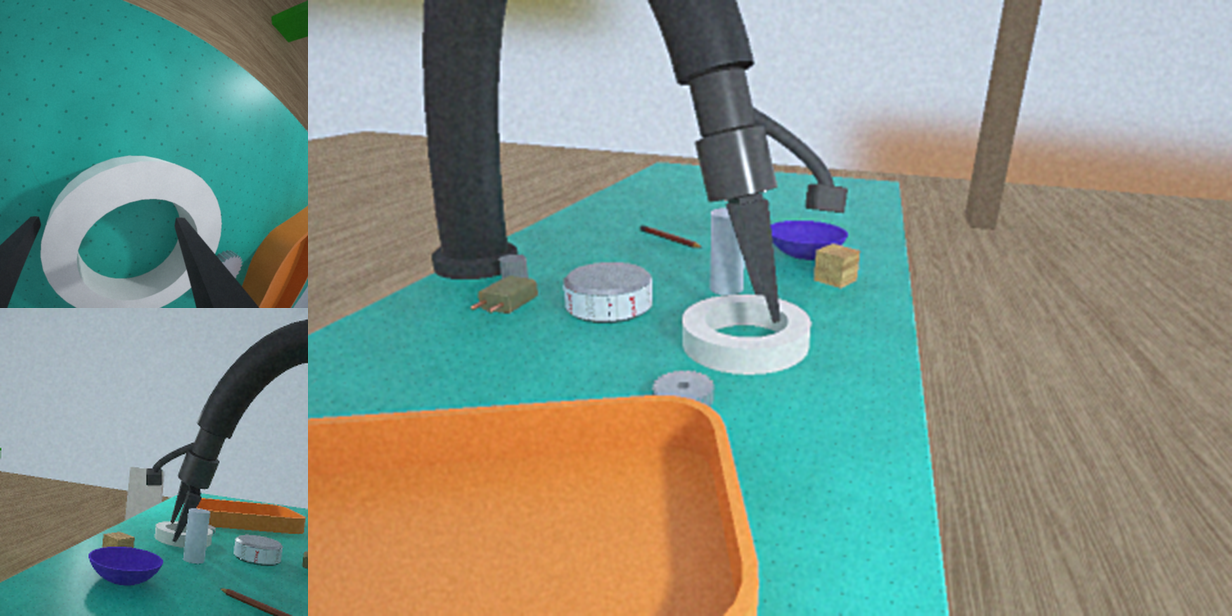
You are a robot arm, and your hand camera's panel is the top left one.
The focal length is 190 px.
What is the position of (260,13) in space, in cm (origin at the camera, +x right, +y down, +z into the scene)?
(89.5, -107.2, 108.3)

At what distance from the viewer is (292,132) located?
18.9 centimetres

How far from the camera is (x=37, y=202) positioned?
98 mm

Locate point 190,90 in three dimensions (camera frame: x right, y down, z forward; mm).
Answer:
(27, -44, 129)

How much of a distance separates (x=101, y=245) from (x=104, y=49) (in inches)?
5.01

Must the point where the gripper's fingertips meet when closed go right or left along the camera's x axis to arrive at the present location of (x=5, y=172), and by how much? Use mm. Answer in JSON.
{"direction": "left", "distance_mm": 61}

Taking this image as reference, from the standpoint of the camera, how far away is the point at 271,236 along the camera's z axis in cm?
18.7

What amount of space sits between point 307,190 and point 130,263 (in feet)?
0.900

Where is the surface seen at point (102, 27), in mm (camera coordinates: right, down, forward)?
(-30, -81, 101)

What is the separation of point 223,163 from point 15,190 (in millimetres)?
148

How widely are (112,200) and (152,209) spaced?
1.72 inches

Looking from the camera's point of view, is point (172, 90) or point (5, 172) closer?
point (5, 172)

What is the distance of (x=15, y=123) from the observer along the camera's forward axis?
3.48 inches

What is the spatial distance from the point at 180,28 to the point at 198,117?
0.068 m

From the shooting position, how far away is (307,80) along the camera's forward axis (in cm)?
139.3

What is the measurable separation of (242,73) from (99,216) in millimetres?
157

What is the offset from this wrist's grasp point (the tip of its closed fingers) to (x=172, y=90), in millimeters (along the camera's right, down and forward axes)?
(38, -80, 28)

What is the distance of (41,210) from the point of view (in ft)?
0.324

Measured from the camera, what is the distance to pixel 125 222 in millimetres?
121

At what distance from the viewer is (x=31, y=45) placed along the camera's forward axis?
0.086 metres

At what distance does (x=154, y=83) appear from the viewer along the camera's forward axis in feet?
0.388
